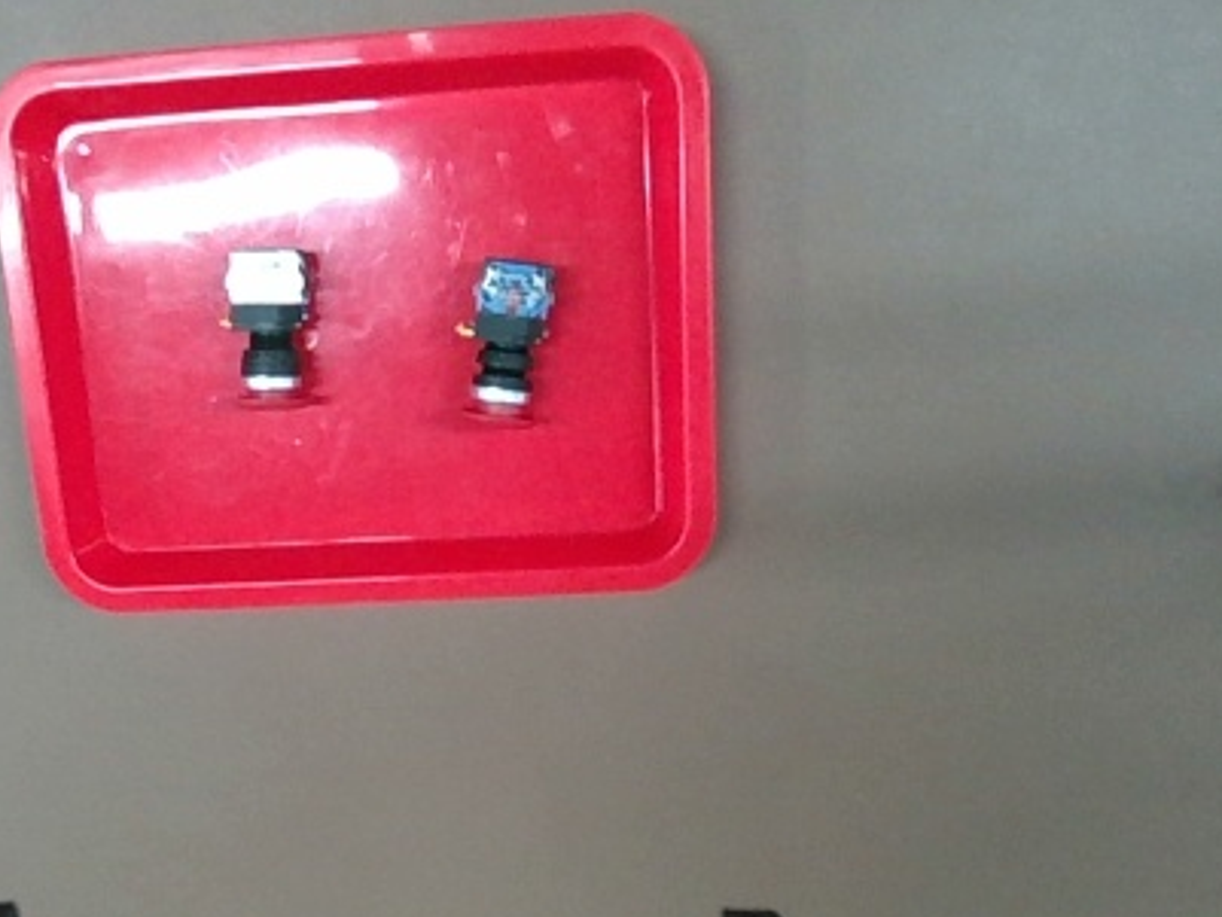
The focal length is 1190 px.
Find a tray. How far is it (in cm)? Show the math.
Location: (406, 156)
Endpoints: (16, 347), (712, 294)
Span in the image = √((712 - 16)² + (347 - 294)²) = 698 px
Actual span ≈ 33.3 cm
Distance from the camera = focal length · actual span / span in the image = 1190 · 33.3 / 698 = 56.8 cm
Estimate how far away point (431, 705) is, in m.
0.632
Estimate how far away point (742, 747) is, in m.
0.627
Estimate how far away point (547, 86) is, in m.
0.552
